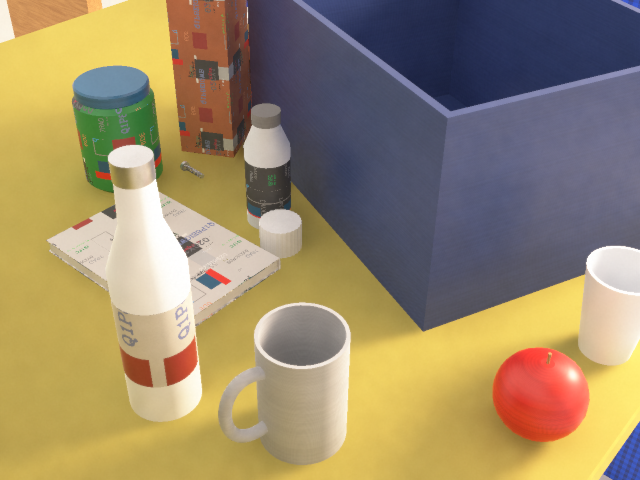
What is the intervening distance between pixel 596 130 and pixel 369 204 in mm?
215

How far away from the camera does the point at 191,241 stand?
833 mm

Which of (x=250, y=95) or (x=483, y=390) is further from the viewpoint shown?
(x=250, y=95)

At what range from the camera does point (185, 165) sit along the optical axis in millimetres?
965

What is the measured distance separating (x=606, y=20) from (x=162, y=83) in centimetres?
61.1

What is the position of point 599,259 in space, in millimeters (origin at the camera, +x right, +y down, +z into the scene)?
(243, 17, 707)

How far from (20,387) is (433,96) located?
2.229ft

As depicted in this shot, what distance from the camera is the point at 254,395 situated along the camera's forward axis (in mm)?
684

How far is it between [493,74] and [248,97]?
31.1 cm

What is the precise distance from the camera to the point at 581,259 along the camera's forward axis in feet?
2.631

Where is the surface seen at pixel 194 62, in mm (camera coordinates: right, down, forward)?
(-143, -203, 930)

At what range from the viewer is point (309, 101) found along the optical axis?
84.5 cm

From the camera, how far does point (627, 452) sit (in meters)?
1.458

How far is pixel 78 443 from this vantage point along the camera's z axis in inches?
25.25

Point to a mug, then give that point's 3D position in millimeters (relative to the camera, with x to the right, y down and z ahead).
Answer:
(292, 392), at (-20, 109, 580)

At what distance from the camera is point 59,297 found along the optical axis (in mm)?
783

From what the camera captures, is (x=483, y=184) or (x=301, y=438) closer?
(x=301, y=438)

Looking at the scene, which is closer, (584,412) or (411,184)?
(584,412)
